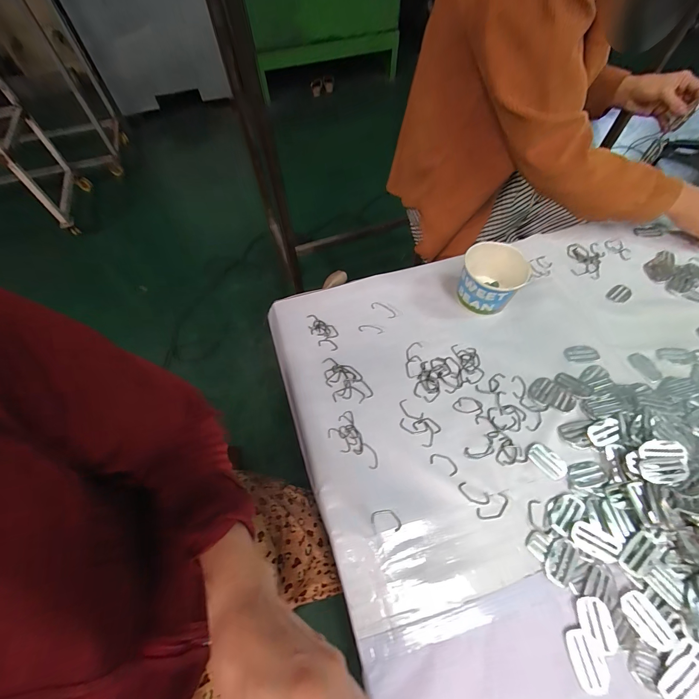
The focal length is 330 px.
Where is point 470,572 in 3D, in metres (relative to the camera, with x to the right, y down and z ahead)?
(0.129, 0.238, 0.350)

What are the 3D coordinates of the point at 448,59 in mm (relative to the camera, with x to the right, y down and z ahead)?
(157, -462, 523)

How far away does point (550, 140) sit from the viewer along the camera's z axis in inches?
19.69

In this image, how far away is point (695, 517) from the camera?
1.143 feet

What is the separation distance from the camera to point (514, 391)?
457 mm

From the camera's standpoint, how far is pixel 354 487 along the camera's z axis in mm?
395

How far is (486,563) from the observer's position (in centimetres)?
35.5

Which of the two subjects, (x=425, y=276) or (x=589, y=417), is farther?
(x=425, y=276)

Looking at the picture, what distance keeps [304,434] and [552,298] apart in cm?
45.7

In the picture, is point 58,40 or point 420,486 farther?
point 58,40

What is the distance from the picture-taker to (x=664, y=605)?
327 mm

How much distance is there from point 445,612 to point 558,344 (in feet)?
1.270

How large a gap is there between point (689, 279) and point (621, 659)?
0.577 metres

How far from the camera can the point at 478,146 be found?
60.1 centimetres

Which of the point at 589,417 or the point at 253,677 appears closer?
the point at 253,677

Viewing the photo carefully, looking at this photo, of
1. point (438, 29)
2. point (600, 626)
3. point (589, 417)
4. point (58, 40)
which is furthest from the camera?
point (58, 40)

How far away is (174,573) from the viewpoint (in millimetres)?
315

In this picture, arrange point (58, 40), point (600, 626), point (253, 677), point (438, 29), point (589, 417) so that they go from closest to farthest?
point (253, 677) → point (600, 626) → point (589, 417) → point (438, 29) → point (58, 40)

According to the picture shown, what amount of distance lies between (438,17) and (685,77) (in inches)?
18.06

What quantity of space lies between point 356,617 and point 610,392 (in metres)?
0.424

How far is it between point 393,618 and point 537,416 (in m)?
0.294

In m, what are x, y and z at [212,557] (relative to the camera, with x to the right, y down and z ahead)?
(-0.099, 0.150, 0.237)

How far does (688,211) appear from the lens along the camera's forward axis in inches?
21.16
